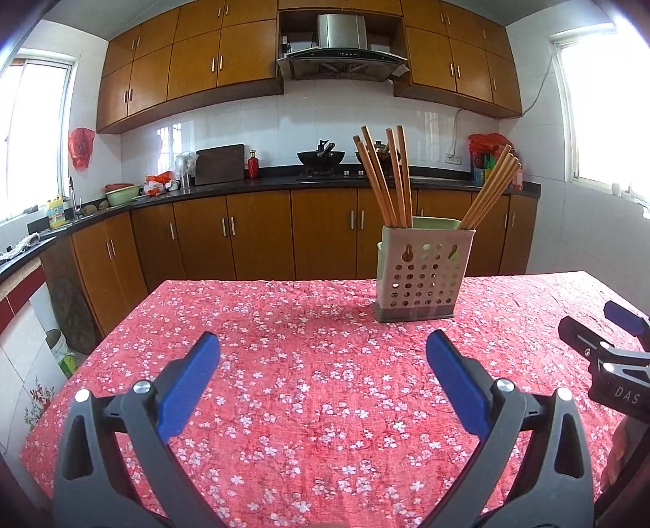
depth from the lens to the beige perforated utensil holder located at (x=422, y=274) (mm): 322
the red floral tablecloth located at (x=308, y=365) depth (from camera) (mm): 274
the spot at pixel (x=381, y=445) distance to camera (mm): 173
